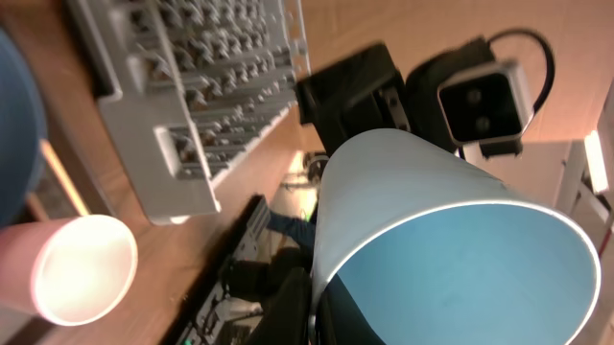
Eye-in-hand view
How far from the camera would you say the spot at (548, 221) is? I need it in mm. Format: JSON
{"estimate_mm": 85}
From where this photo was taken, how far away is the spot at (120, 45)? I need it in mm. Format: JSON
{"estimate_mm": 285}
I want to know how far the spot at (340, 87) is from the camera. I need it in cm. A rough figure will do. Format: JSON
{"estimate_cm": 19}
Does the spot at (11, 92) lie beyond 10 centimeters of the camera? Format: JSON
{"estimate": true}
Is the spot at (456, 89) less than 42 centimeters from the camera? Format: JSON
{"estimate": true}
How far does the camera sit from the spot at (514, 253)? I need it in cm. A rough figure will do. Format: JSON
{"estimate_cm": 10}
